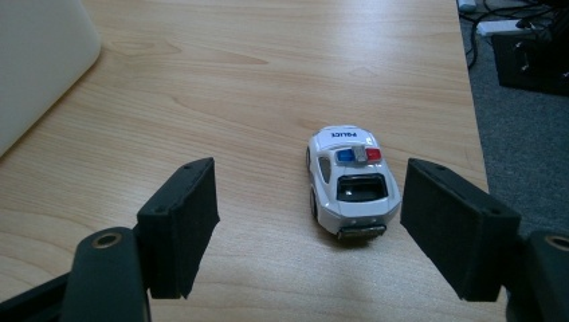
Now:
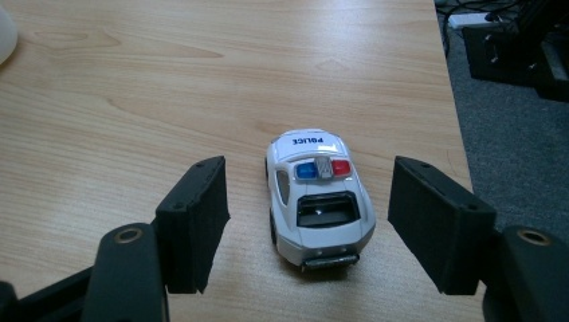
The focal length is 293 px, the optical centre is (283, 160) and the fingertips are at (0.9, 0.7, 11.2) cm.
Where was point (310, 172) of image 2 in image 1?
[348, 156]
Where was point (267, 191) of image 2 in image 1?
[307, 175]
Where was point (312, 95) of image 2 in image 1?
[345, 98]
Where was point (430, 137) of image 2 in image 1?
[450, 136]
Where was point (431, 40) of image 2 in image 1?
[453, 50]
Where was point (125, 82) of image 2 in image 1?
[186, 84]
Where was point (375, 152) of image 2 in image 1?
[400, 147]
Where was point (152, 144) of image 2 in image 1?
[211, 135]
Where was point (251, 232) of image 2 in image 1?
[294, 209]
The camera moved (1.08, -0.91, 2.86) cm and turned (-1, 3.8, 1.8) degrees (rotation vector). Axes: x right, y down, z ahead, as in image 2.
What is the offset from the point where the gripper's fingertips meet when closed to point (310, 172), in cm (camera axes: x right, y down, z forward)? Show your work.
Same point in image 1: (348, 156)
Lens distortion: small
Corrected for the turn = (348, 156) rotated by (1, -3.8, -1.8) degrees = (328, 149)
Parallax in y = 149 − 172 = -23 px
Pixels from centre = 149 − 160 = -11 px
Depth = (focal length × move down − pixels from centre × move ahead) ÷ parallax = (293 × (-0.91) − (-11) × 2.86) ÷ (-23) = (-266.63 − (-31.46)) ÷ (-23) = -235.17 ÷ (-23) = 10.2 cm
Right of the camera = (x − centre x) × depth ÷ focal length = (310 − 283) × 10.2 ÷ 293 = 0.9 cm
Down from the camera = (y − centre y) × depth ÷ focal length = (172 − 160) × 10.2 ÷ 293 = 0.4 cm
Offset = (right, down, depth) − fingertips = (0.9, 0.4, 10.2) − (0.9, 0.7, 11.2) = (0.0, -0.3, -1.0) cm
Between the fingers? yes
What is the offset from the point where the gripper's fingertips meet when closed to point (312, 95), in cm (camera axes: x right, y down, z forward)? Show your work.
Same point in image 1: (345, 98)
Lens distortion: small
Corrected for the turn = (345, 98) rotated by (1, -3.8, -1.8) degrees = (323, 92)
Parallax in x = 323 − 312 = 11 px
Pixels from centre = 323 − 283 = 40 px
Depth = (focal length × move right − pixels from centre × move ahead) ÷ parallax = (293 × 1.08 − 40 × 2.86) ÷ 11 = (316.44 − 114.4) ÷ 11 = 202.04 ÷ 11 = 18.4 cm
Right of the camera = (x − centre x) × depth ÷ focal length = (312 − 283) × 18.4 ÷ 293 = 1.8 cm
Down from the camera = (y − centre y) × depth ÷ focal length = (95 − 160) × 18.4 ÷ 293 = -4.1 cm
Offset = (right, down, depth) − fingertips = (1.8, -4.1, 18.4) − (0.9, 0.7, 11.2) = (0.9, -4.8, 7.2) cm
Between the fingers? no
